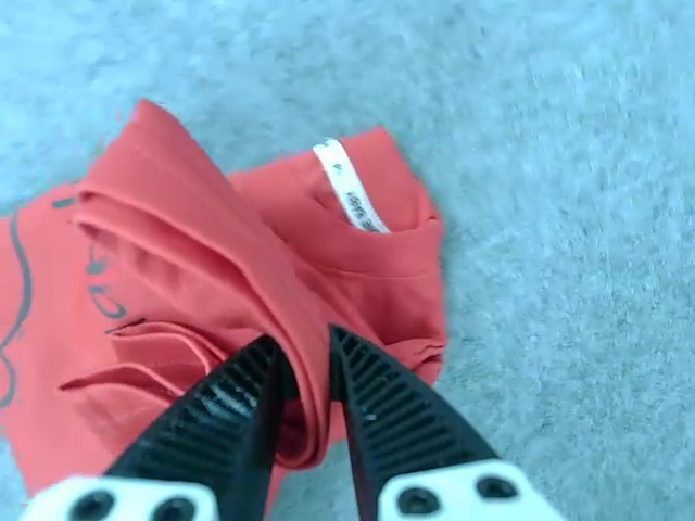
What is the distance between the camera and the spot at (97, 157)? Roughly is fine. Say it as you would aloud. Twenty centimetres
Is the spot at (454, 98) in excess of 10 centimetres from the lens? Yes
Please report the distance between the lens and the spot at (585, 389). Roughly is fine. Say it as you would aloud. Twenty-four centimetres
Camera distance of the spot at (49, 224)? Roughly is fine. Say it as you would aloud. Nineteen centimetres
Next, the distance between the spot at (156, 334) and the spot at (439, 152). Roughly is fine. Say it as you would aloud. Fourteen centimetres
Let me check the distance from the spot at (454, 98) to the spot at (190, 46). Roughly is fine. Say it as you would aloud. Twelve centimetres
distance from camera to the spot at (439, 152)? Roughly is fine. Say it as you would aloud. Twenty-two centimetres
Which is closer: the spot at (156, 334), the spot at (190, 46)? The spot at (156, 334)
